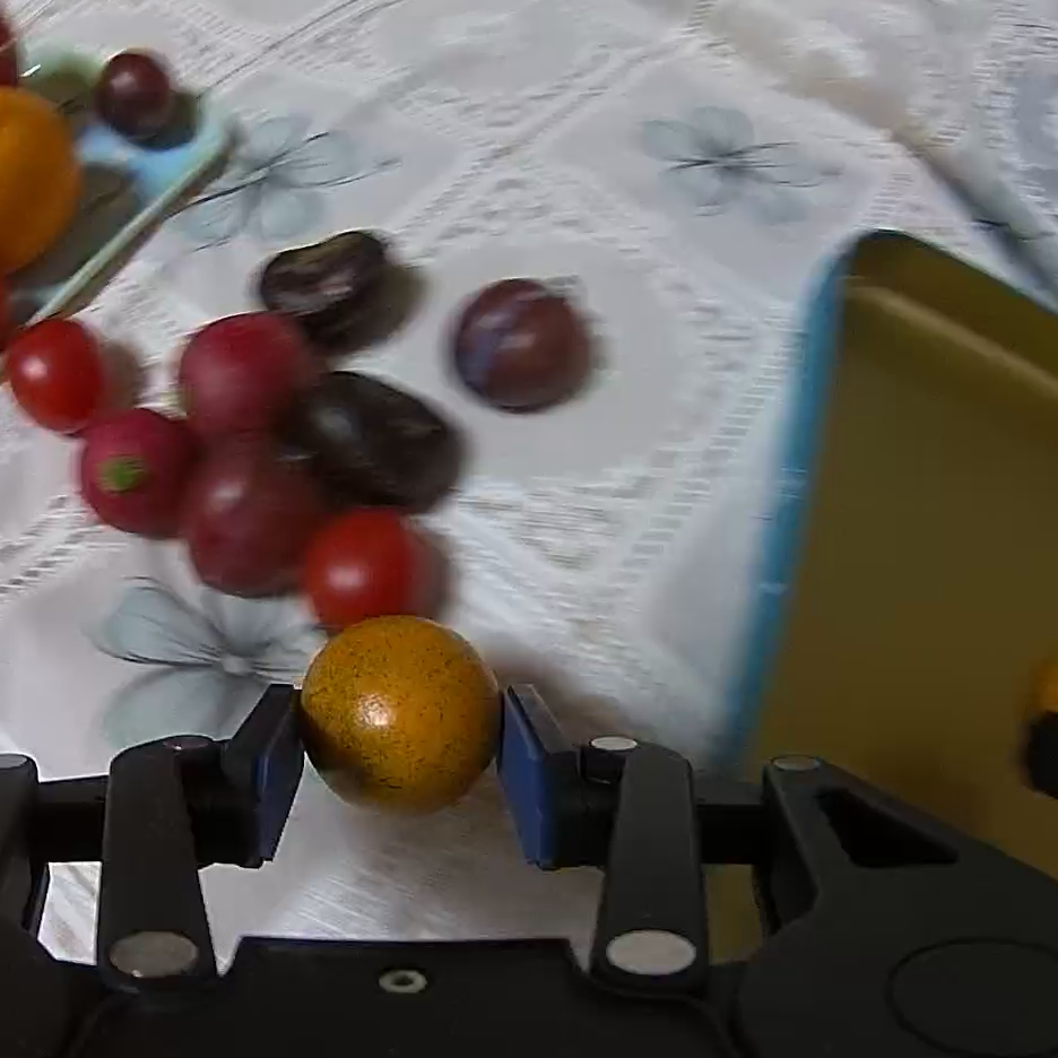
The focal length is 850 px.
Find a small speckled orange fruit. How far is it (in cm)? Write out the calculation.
Position in the image: (401, 713)
Edges: (399, 616), (399, 811)
Span in pixels = 811 − 616 = 195 px
Real span ≈ 3.5 cm
Distance = focal length × real span ÷ span in pixels = 850 × 3.5 ÷ 195 = 15.3 cm
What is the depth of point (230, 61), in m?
0.333
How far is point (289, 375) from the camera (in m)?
0.229
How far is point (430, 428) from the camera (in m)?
0.229
